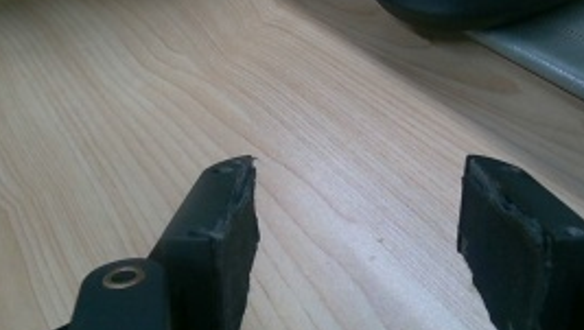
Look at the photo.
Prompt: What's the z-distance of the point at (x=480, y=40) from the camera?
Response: Around 8.7 inches

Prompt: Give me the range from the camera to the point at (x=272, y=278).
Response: Around 7.1 inches

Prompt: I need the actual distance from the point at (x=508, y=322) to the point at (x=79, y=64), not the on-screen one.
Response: Around 11.5 inches

